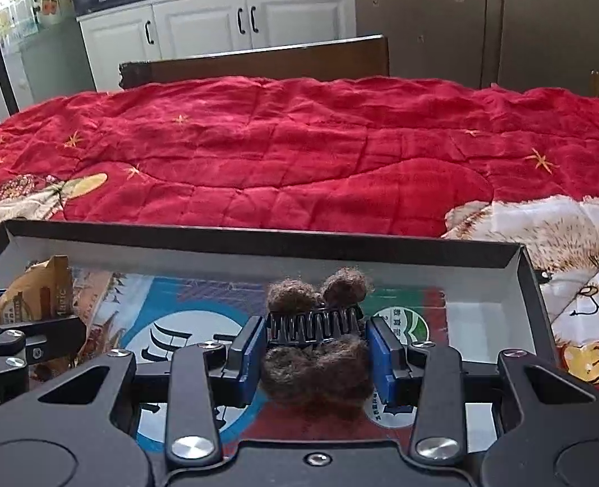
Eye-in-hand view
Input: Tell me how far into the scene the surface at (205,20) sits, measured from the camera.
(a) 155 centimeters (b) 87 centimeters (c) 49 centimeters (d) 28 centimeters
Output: a
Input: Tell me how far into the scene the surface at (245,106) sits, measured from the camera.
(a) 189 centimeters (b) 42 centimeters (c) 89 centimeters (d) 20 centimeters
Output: b
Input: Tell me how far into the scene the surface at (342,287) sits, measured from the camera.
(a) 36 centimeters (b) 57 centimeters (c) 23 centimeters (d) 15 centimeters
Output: d
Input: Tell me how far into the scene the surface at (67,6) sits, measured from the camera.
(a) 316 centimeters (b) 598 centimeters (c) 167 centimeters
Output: c
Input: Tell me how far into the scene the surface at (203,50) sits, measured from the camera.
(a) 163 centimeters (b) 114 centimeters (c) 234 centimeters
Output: a
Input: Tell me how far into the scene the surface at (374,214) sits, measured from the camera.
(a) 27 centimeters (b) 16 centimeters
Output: a
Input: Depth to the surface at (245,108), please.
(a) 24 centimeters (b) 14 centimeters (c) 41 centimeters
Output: c
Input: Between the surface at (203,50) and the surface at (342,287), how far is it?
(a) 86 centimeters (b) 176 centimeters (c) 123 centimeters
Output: b
